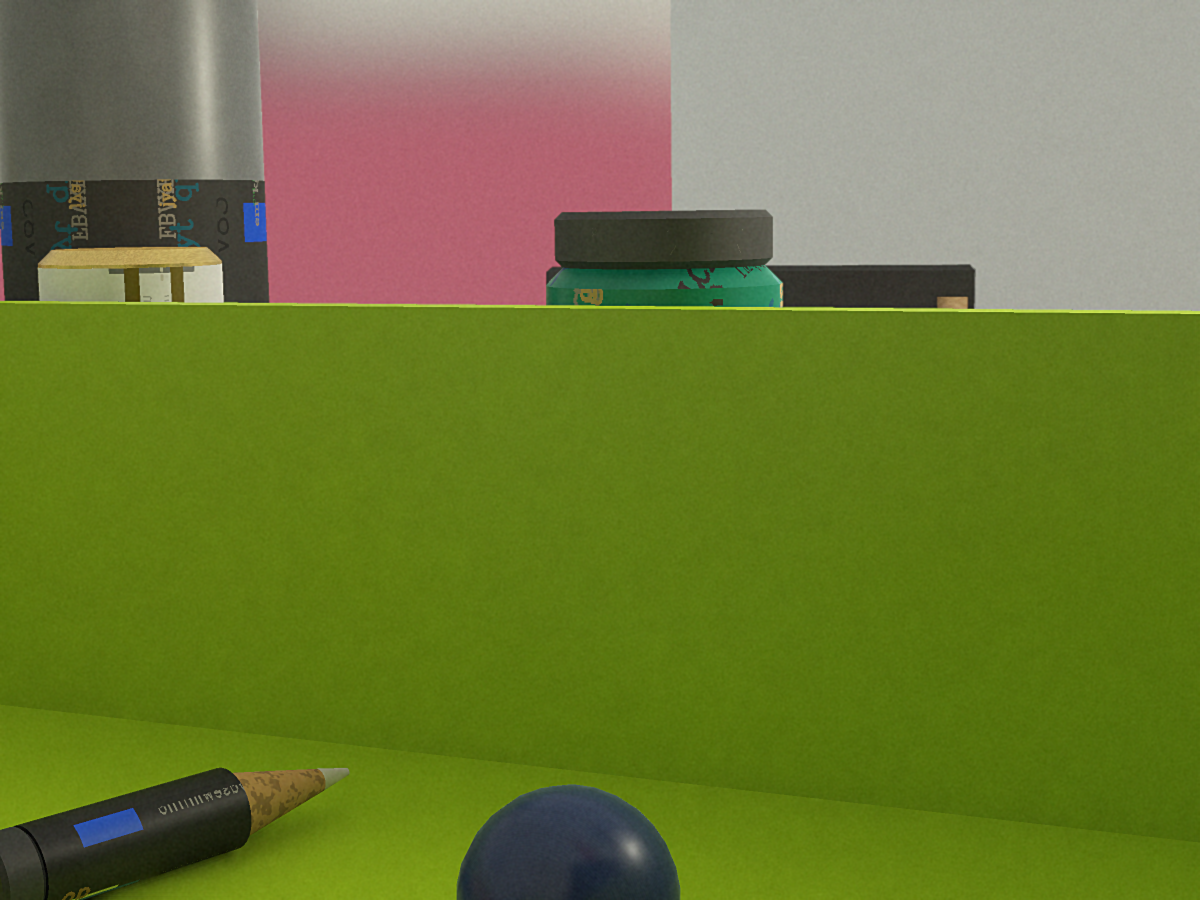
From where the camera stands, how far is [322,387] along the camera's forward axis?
453mm

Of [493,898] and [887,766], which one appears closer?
[493,898]

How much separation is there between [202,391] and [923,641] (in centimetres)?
20.2

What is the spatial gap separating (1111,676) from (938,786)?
0.048m

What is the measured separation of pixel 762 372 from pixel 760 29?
509.7 centimetres

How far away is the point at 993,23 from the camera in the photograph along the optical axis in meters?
4.460

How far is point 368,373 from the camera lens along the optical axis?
448 millimetres

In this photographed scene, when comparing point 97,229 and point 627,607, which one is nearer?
point 627,607

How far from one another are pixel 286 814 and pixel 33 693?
5.06 inches

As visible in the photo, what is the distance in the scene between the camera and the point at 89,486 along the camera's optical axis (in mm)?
485

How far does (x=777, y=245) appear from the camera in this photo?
5339 millimetres

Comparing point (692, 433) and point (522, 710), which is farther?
point (522, 710)

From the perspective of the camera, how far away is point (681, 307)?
421 mm

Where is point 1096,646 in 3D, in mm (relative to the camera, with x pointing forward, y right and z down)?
(388, 111, 44)

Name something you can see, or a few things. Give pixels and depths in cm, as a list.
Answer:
- marker (148, 831): 36.4 cm

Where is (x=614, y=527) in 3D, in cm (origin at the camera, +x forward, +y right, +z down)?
(42.8, 0.4, 1.9)

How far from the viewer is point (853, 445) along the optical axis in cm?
40.3

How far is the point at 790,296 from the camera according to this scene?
5.520ft
